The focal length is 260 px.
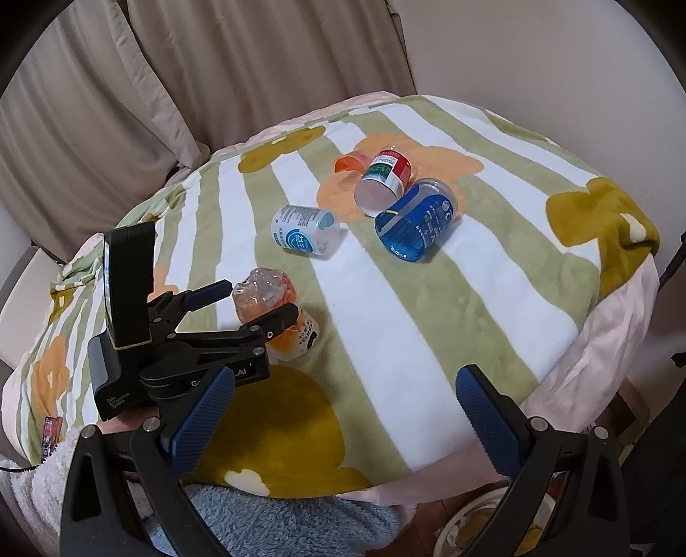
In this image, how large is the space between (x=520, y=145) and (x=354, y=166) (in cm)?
32.7

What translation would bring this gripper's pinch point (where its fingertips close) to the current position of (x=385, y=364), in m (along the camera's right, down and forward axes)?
(0.036, 0.029, 0.098)

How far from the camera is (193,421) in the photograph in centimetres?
7.1

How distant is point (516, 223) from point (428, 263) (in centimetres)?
13.5

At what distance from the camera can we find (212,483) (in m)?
0.209

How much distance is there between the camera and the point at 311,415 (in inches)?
8.56

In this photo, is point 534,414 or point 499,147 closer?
point 534,414

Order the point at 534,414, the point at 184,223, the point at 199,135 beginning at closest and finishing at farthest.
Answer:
the point at 534,414, the point at 184,223, the point at 199,135

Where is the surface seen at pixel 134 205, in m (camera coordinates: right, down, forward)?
(-0.895, -0.367, 0.820)

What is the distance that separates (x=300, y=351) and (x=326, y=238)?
14.8cm

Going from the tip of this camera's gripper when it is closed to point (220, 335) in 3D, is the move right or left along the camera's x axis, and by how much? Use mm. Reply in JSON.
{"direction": "left", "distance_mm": 82}

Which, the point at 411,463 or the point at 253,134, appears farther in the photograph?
the point at 253,134

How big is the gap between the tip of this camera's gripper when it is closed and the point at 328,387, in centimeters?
11.2

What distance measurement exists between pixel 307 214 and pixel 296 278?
8.1cm

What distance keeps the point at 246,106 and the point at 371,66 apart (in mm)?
565

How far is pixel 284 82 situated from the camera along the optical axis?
31.56 inches

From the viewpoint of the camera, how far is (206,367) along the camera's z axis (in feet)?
0.433

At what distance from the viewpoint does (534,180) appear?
0.299m

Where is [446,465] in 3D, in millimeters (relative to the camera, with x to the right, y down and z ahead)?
(116, 196, 233)

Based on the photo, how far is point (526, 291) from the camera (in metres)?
0.222

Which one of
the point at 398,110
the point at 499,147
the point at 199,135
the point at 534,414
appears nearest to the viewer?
the point at 534,414

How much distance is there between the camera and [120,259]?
100 mm

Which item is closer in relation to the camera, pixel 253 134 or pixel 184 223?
pixel 184 223

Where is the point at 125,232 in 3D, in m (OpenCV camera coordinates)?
(-0.115, -0.031, 0.101)

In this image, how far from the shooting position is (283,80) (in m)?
0.796

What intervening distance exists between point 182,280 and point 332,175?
0.328 metres

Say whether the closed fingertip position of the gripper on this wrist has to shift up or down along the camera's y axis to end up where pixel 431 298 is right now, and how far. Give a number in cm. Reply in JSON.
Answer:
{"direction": "up", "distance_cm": 2.9}
